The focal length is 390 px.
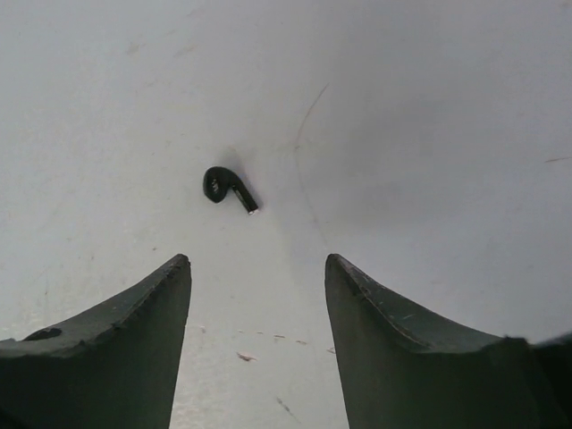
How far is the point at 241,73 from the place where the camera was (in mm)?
198

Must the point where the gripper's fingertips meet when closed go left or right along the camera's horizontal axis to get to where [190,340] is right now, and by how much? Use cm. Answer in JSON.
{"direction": "left", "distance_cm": 3.9}

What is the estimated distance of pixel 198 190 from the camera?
200 mm

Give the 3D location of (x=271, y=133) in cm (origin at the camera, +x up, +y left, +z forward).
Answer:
(4.1, 0.8, 19.6)

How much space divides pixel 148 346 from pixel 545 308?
17.5 centimetres

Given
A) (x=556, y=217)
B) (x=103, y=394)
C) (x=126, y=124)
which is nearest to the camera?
(x=103, y=394)

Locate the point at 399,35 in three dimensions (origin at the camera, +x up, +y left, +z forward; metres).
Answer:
(0.087, -0.054, 0.189)

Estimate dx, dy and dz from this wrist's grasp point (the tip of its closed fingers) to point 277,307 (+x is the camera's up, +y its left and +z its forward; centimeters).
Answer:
(-2.9, -0.7, 4.6)

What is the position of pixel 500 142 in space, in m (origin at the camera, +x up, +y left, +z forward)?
(0.033, -0.099, 0.184)

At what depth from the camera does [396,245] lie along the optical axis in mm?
189

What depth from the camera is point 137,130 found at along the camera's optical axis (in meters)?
0.204

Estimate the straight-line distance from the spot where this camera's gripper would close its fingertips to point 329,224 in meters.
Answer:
0.056

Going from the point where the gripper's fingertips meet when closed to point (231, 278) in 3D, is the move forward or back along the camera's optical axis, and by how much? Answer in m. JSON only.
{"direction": "forward", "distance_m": 0.049}

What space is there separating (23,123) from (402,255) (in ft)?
0.728

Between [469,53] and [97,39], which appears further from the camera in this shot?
[97,39]

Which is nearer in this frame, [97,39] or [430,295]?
[430,295]

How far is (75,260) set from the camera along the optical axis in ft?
0.682

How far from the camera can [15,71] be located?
8.38 inches

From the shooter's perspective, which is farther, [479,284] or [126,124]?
[126,124]

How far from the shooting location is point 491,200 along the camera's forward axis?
184 mm

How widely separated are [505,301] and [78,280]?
0.717 feet

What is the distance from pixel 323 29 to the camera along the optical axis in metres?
0.193

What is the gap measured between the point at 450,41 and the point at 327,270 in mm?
128

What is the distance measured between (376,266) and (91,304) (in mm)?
155

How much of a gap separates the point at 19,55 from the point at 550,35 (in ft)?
0.912

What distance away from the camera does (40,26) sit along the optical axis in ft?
0.694

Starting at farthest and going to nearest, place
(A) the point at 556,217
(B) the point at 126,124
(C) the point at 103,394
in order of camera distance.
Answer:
(B) the point at 126,124 → (A) the point at 556,217 → (C) the point at 103,394
